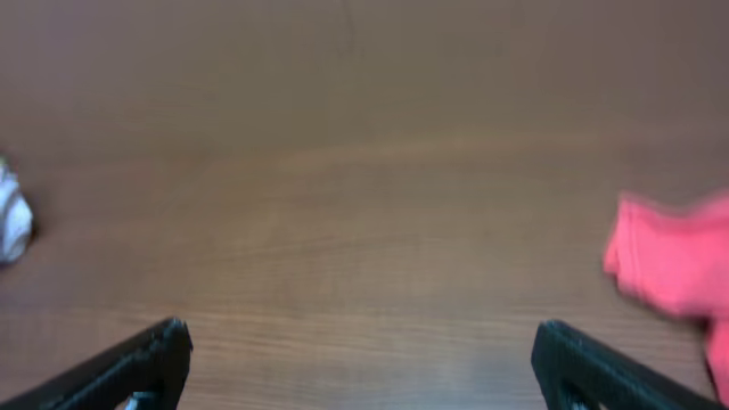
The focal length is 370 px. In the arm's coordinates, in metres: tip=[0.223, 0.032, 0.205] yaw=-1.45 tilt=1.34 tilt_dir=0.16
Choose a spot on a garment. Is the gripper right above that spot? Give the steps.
Garment: pixel (666, 254)
Where the gripper would land: below the picture
Gap right in the picture ≈ 0.263 m
Gap up in the picture ≈ 0.199 m
Picture right, in the arm's axes = (cos(yaw), sin(yaw)) = (cos(-1.45), sin(-1.45)) = (0.121, -0.993)
Picture up, in the arm's axes = (-sin(yaw), cos(yaw)) = (0.993, 0.121)
Move = gap right × picture right + gap up × picture up = 0.263 × (0.121, -0.993) + 0.199 × (0.993, 0.121) = (0.229, -0.237) m
New position = tip + move = (0.223, 0.032) + (0.229, -0.237) = (0.452, -0.205) m
Distance to move = √(0.229² + (-0.237)²) = 0.330 m
Lined up (within 0.02 m)? 0.330 ≥ 0.02, so no
